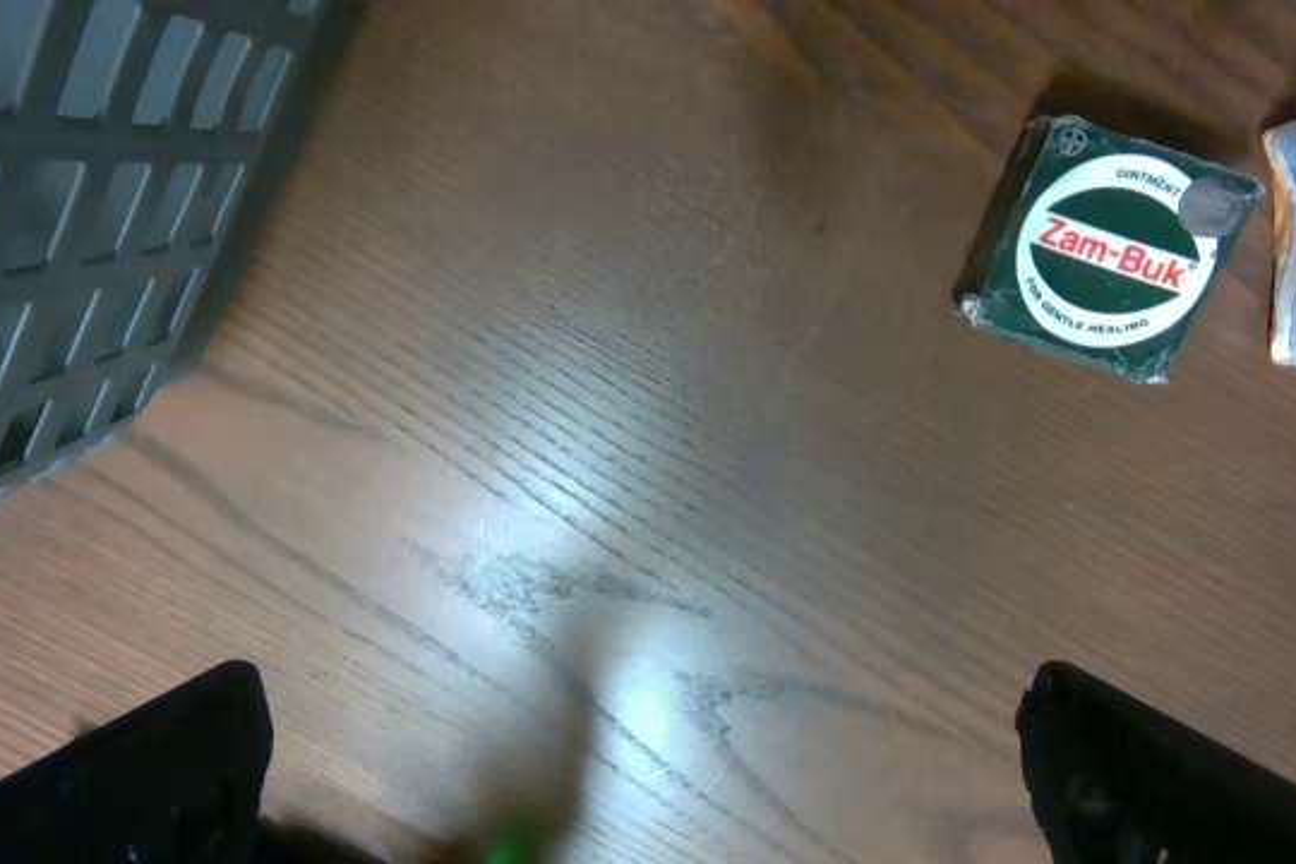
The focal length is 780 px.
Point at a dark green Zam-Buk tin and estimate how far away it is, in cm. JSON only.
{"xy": [1098, 267], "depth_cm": 23.0}
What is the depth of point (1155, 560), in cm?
27.5
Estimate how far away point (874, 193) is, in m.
0.257
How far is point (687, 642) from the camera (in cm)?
30.9
